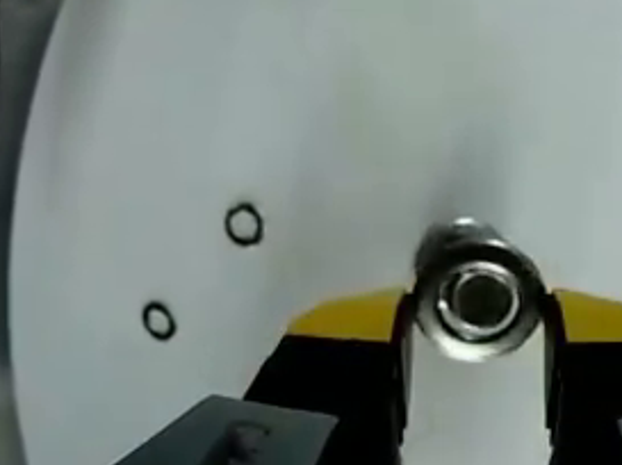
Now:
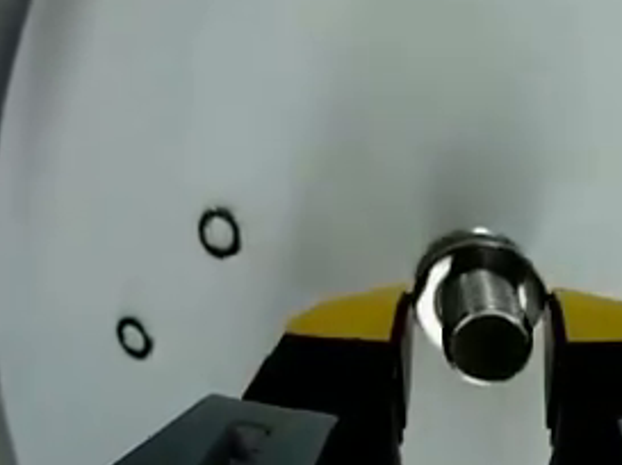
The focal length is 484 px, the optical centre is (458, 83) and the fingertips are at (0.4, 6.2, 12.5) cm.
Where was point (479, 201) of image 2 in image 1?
[470, 202]
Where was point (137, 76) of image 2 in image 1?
[166, 85]
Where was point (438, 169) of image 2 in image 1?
[437, 172]
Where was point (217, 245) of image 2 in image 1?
[241, 234]
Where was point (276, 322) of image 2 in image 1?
[283, 317]
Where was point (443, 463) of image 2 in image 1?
[441, 458]
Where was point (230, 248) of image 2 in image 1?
[253, 238]
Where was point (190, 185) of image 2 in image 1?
[212, 182]
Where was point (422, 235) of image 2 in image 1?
[421, 232]
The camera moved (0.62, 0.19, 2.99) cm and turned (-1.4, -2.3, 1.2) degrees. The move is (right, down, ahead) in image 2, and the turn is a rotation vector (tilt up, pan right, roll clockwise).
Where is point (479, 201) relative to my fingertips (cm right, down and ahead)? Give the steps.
In image 1: (470, 202)
Lens distortion: too large to triangulate
Estimated depth: about 15.8 cm
Right of the camera = (x - centre x) * depth / focal length = (479 - 458) * 15.8 / 484 = 0.7 cm
Down from the camera = (y - centre y) * depth / focal length = (201 - 83) * 15.8 / 484 = 3.9 cm
Offset = (right, down, depth) - fingertips = (0.7, 3.9, 15.8) - (0.4, 6.2, 12.5) = (0.3, -2.3, 3.3) cm
Is that point where the fingertips would close? no
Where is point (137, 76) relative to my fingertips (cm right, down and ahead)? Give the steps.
In image 1: (166, 85)
Lens distortion: too large to triangulate
Estimated depth: about 16.2 cm
Right of the camera: about -12.8 cm
Down from the camera: about -0.3 cm
Offset = (right, down, depth) - fingertips = (-12.8, -0.3, 16.2) - (0.4, 6.2, 12.5) = (-13.2, -6.5, 3.7) cm
Is that point where the fingertips would close? no
